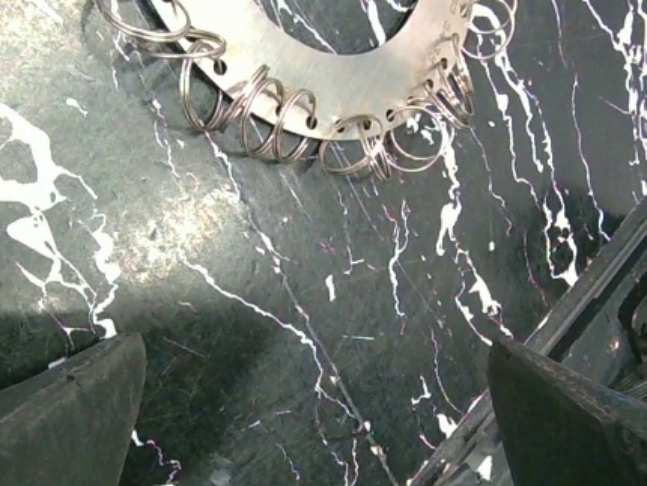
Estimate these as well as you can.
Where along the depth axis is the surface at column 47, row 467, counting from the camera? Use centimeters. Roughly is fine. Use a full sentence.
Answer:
In camera coordinates, the surface at column 47, row 467 has a depth of 9 cm.
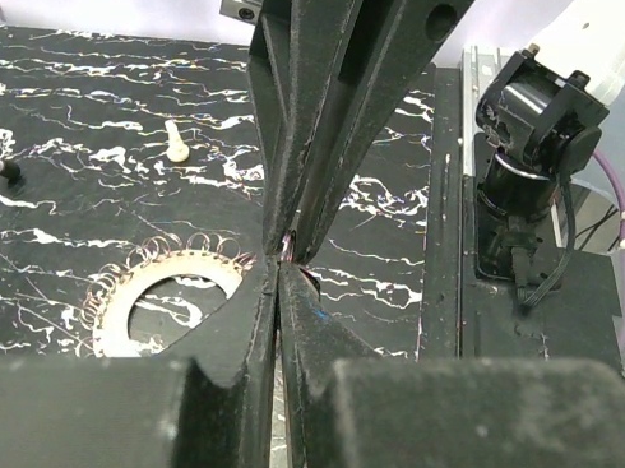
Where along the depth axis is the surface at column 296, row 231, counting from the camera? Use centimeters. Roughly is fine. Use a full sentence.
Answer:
In camera coordinates, the surface at column 296, row 231 has a depth of 15 cm.
